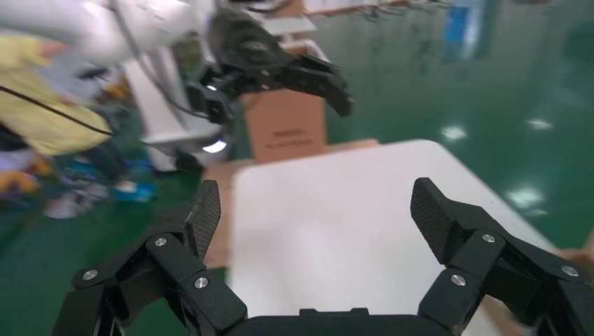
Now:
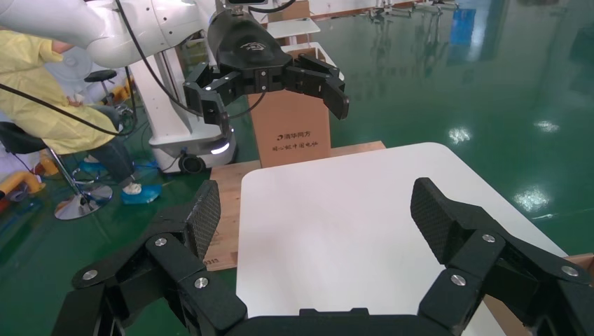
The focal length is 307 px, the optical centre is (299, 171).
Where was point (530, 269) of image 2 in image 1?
on the gripper
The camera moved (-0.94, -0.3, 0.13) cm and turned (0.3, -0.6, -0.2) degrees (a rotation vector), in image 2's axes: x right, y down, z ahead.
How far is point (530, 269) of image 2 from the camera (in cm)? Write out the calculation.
In image 1: it moves with the camera, so can't triangulate
Depth ≈ 9.1 cm
